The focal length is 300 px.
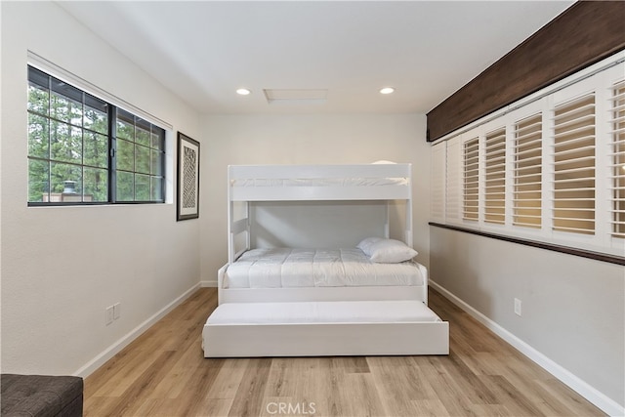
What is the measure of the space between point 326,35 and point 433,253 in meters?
2.95

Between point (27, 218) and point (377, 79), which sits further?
point (377, 79)

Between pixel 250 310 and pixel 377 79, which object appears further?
pixel 377 79

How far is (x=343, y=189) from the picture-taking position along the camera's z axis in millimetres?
2840

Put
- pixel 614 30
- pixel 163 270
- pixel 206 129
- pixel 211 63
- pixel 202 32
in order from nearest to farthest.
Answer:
1. pixel 614 30
2. pixel 202 32
3. pixel 211 63
4. pixel 163 270
5. pixel 206 129

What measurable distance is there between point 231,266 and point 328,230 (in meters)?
1.62

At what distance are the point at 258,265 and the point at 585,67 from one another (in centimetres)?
265

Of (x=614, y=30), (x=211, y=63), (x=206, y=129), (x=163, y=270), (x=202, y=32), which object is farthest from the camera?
(x=206, y=129)

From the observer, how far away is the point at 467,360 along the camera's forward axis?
2.13m

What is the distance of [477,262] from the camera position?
9.39ft

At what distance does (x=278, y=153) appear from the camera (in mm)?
3957

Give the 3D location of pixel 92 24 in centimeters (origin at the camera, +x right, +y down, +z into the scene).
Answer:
(-145, -121, 195)

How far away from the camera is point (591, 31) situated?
1660 mm

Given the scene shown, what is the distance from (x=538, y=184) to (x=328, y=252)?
1981 mm

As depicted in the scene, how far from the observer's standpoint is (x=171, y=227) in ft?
10.3

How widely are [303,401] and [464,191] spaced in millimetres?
2574

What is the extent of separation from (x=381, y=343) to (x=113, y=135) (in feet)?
8.66

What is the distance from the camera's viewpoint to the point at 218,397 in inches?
69.1

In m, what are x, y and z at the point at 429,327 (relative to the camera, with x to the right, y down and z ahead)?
(0.86, 0.87, 2.18)

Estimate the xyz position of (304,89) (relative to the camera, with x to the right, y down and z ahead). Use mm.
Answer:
(-87, -1243, 3092)

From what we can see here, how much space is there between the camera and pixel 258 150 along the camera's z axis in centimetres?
396

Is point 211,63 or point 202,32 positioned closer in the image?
point 202,32

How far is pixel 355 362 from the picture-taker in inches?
83.1
